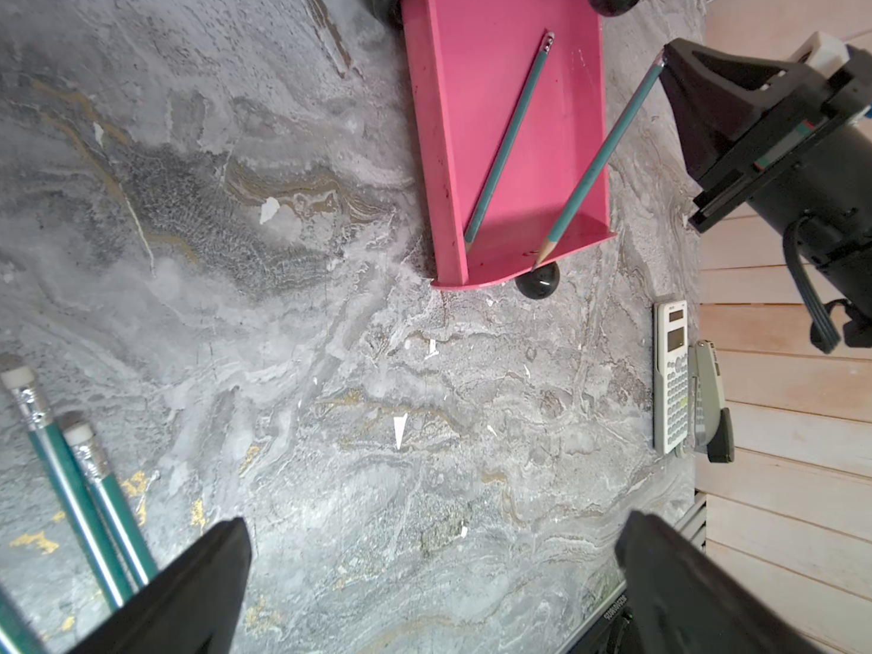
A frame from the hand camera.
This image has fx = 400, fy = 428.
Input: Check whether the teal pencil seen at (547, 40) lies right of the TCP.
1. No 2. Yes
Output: 2
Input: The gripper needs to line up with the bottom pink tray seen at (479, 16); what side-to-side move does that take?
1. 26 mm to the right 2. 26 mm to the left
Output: 1
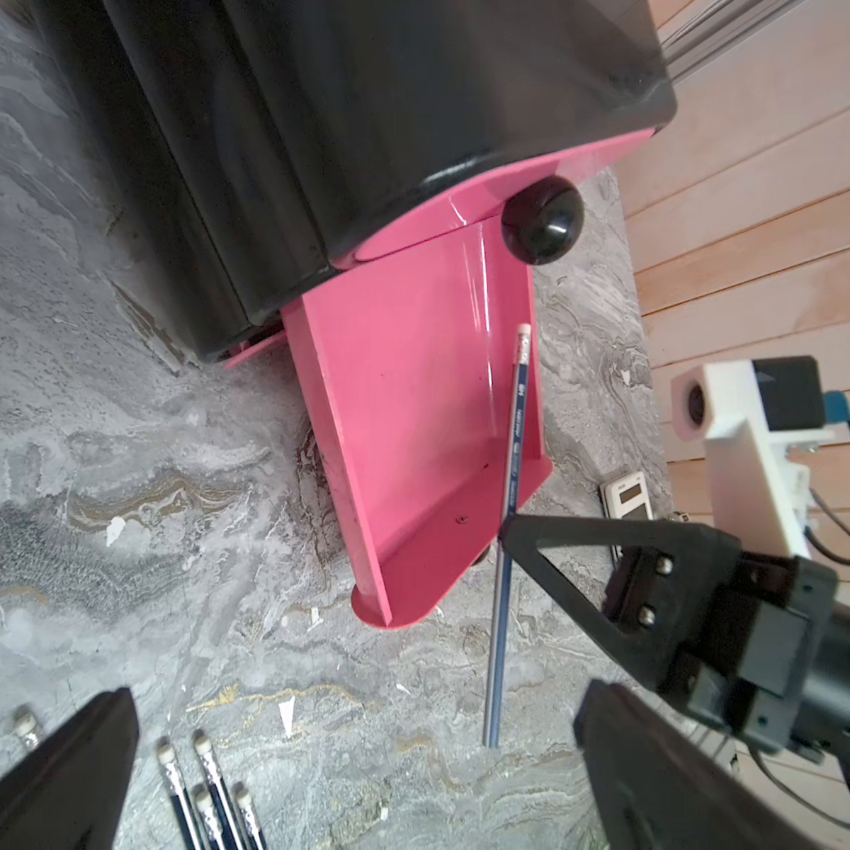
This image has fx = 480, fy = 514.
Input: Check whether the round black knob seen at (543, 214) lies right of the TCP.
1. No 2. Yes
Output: 2
